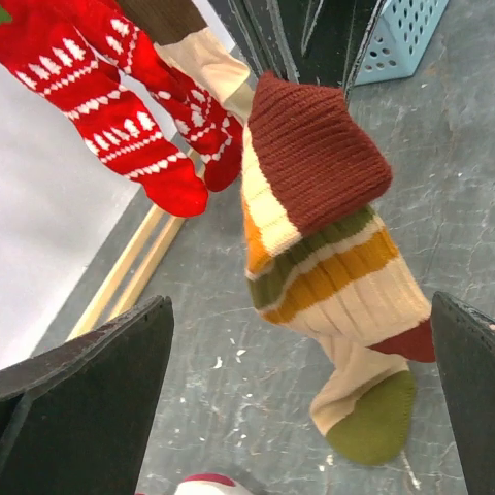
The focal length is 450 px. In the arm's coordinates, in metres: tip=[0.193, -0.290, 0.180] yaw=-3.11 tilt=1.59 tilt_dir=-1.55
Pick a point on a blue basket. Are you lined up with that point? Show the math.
Blue basket: pixel (395, 62)
Where the gripper would land if it went straight down: (460, 440)
Error right in the image ≈ 0.030 m, ignoring height (the point only appears left of the landing spot because of the viewpoint)
Error up in the image ≈ 0.353 m
Image right, in the arm's axes = (cos(yaw), sin(yaw)) = (cos(-3.11), sin(-3.11)) = (-1.000, -0.032)
Image up, in the arm's axes = (-sin(yaw), cos(yaw)) = (0.032, -1.000)
Move = error right × image right + error up × image up = 0.030 × (-1.000, -0.032) + 0.353 × (0.032, -1.000) = (-0.019, -0.354) m
Goal = tip + move = (0.193, -0.290) + (-0.019, -0.354) = (0.174, -0.644) m
Distance to move = √((-0.019)² + (-0.354)²) = 0.355 m
Lined up (within 0.02 m)? 0.355 ≥ 0.02, so no
